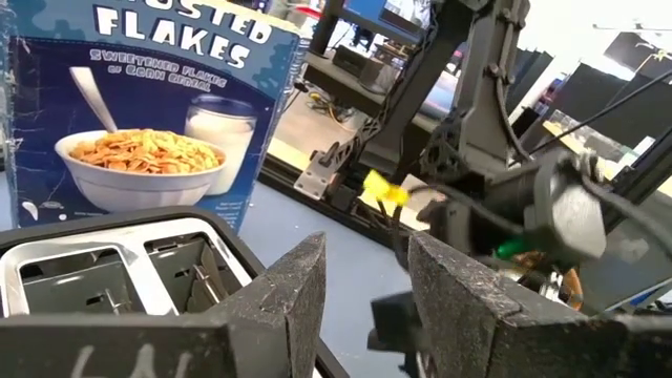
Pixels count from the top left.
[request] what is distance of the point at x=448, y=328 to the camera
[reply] 7.7 centimeters
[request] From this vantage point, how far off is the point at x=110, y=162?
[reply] 27.9 centimeters
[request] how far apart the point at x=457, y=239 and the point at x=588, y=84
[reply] 391.3 centimeters
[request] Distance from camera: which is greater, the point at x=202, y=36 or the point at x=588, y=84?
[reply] the point at x=588, y=84
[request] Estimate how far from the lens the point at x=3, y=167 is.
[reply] 38.0 centimeters
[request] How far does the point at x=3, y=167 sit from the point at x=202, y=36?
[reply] 30.9 centimeters
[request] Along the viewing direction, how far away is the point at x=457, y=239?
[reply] 26.9 centimeters
